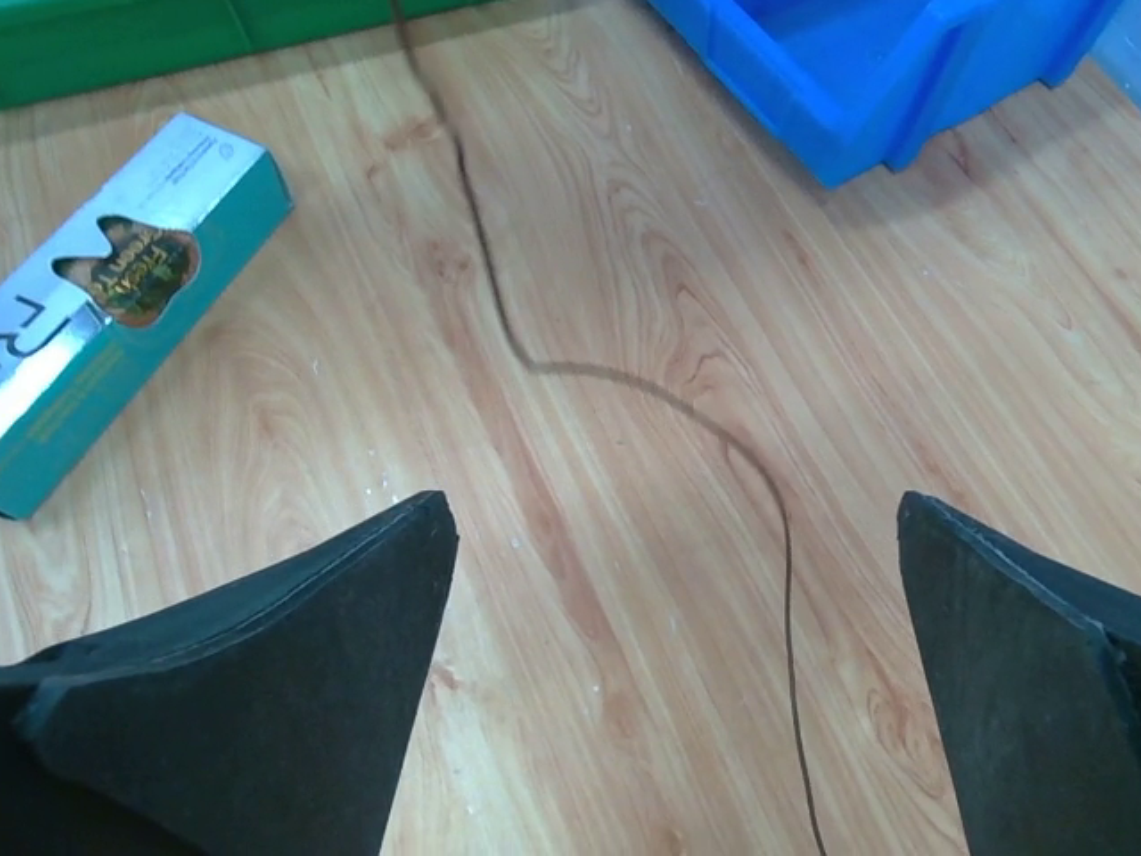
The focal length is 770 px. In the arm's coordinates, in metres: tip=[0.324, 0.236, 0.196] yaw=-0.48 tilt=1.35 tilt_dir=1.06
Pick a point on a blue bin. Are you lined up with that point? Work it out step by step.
Blue bin: pixel (867, 107)
Going straight down, the gripper lands at: (609, 669)
Error right in the picture: about 0.106 m
Error up in the picture: about 0.241 m
Picture right, in the arm's axes = (cos(yaw), sin(yaw)) = (cos(-0.48), sin(-0.48)) = (0.887, -0.462)
Picture up, in the arm's axes = (-sin(yaw), cos(yaw)) = (0.462, 0.887)
Move = error right * picture right + error up * picture up = 0.106 * (0.887, -0.462) + 0.241 * (0.462, 0.887) = (0.205, 0.165) m
Goal = tip + move = (0.324, 0.236) + (0.205, 0.165) = (0.529, 0.401) m
Length of the move = sqrt(0.205^2 + 0.165^2) = 0.263 m
Lined up (within 0.02 m)? 0.263 >= 0.02, so no
